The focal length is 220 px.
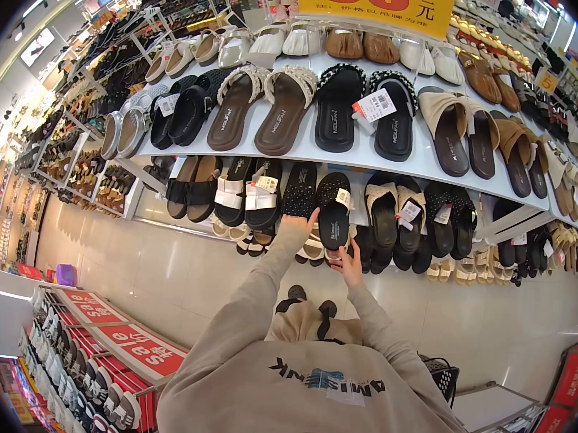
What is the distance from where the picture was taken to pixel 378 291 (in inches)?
56.49

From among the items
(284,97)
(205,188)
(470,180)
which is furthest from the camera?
(205,188)

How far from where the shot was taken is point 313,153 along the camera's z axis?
36.0 cm

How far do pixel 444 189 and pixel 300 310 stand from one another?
59.4 cm

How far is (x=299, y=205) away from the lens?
609mm

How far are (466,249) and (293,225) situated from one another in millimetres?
533

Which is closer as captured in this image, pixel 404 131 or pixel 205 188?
pixel 404 131

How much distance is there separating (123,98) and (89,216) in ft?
4.798

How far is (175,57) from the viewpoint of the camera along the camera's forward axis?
1.645 ft

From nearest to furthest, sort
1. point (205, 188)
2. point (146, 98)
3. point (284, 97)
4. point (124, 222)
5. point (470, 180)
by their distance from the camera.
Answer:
point (470, 180) < point (284, 97) < point (146, 98) < point (205, 188) < point (124, 222)

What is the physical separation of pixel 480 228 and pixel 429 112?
0.452 m

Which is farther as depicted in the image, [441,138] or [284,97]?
[284,97]

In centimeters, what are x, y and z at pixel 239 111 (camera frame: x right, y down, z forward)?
(-9.7, -20.3, 39.2)

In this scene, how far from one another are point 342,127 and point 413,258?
71.6 centimetres

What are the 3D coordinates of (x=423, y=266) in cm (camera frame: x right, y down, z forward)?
(58.3, 21.5, 82.6)

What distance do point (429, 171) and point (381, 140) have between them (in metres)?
0.100

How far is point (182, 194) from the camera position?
27.13 inches

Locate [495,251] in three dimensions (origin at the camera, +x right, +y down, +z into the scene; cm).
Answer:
(103.6, 17.0, 75.2)

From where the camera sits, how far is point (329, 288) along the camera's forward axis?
4.453 feet

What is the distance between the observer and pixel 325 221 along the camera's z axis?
2.058 ft

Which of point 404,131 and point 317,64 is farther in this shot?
point 317,64

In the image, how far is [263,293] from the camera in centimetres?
45.1

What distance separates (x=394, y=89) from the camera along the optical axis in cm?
31.9
